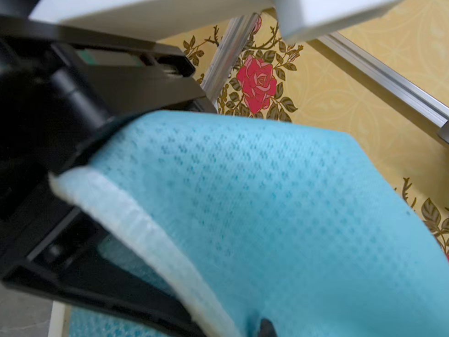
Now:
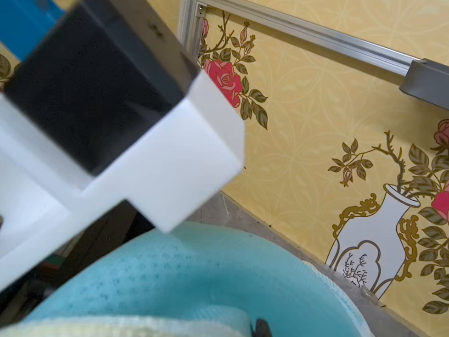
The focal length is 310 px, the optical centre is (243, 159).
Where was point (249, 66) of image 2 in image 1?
[288, 73]
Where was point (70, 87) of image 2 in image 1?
moved
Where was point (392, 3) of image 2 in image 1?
[447, 55]
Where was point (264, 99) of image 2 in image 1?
[293, 109]
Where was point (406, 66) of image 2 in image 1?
[444, 118]
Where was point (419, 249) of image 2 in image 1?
hidden
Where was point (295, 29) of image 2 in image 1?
[344, 51]
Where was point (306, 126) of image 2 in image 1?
hidden
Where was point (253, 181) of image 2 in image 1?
hidden
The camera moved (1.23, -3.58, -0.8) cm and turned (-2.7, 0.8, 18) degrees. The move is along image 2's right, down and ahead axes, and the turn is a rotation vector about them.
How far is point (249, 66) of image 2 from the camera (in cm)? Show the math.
Same point in image 1: (288, 73)
Lens distortion: small, but non-square pixels can throw off triangulation
Estimated depth ≈ 67.5 cm
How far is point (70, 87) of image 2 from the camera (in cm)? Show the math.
Same point in image 1: it moved, so can't triangulate
Estimated depth ≈ 6.3 cm
